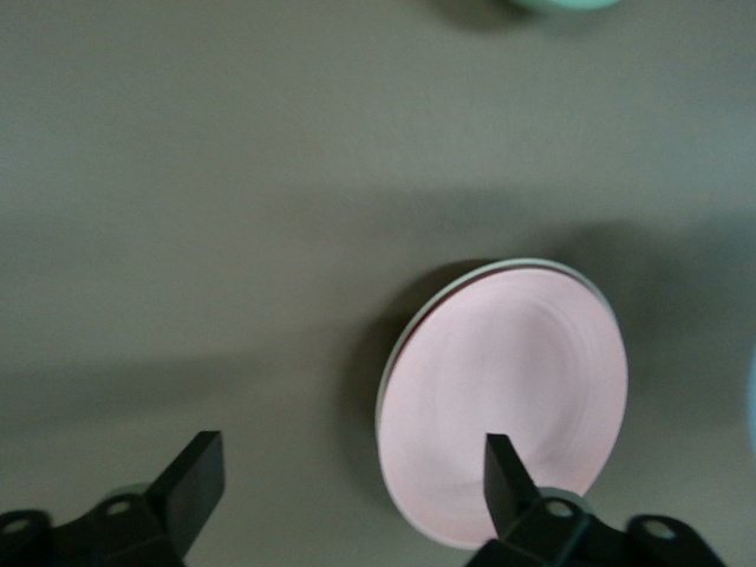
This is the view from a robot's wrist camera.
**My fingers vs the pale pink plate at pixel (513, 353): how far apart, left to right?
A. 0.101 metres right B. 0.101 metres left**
A.

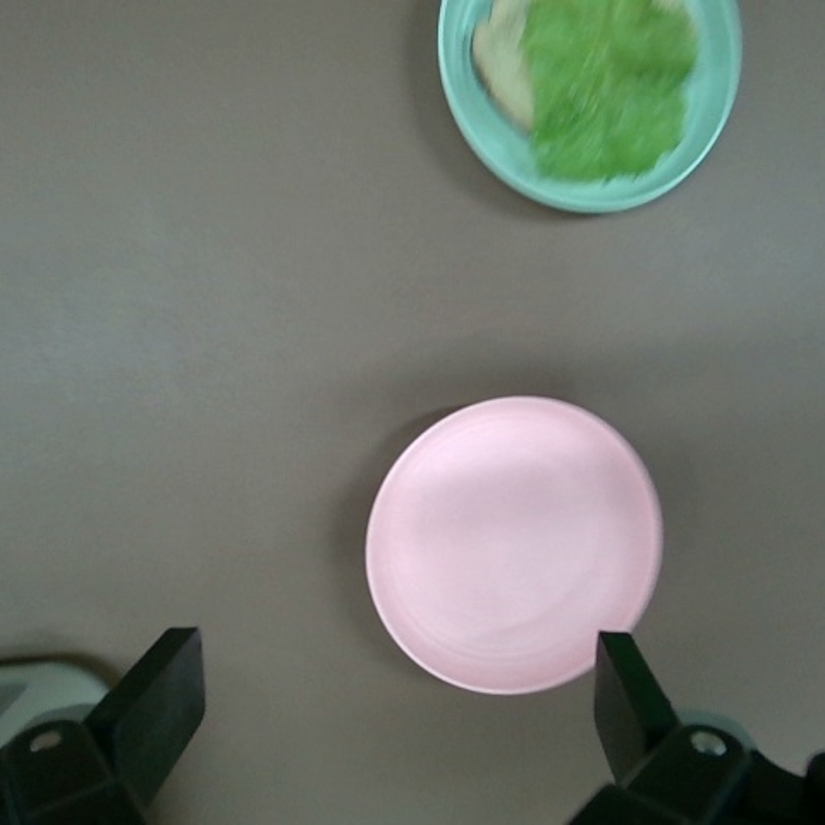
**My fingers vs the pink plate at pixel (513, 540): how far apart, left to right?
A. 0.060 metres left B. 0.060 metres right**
B.

